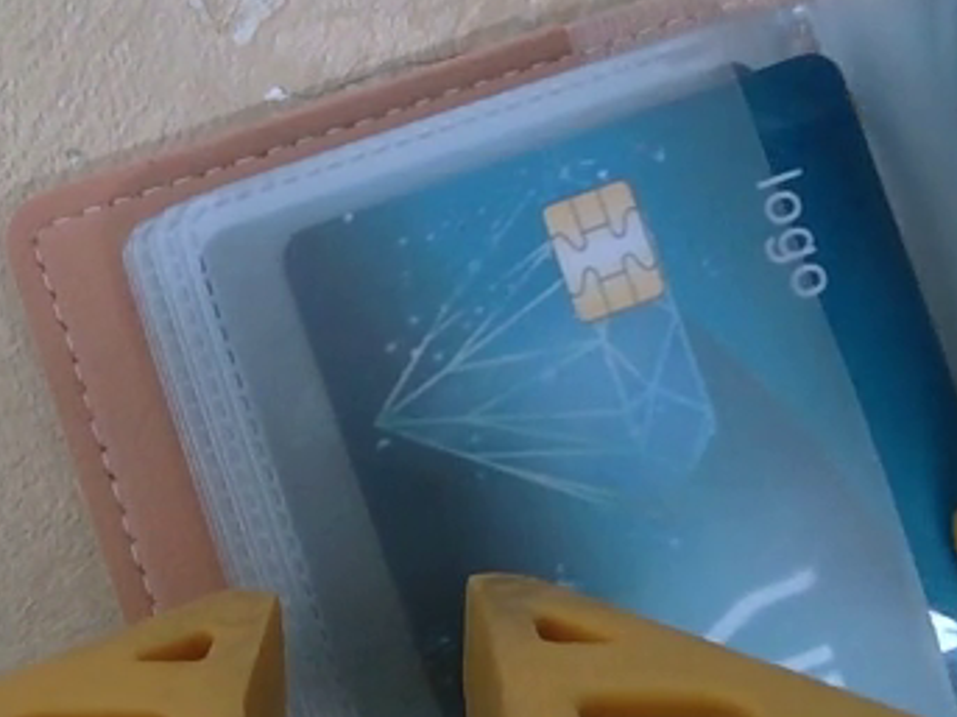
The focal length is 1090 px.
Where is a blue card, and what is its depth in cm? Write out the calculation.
Location: (631, 364)
Edge pixels: (385, 560), (942, 361)
Apparent size = √((942 − 385)² + (560 − 361)²) = 591 px
Physical size ≈ 5.5 cm
Distance = focal length × physical size ÷ apparent size = 1090 × 5.5 ÷ 591 = 10.1 cm
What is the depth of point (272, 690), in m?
0.083
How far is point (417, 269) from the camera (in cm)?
9.7
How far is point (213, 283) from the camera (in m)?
0.096
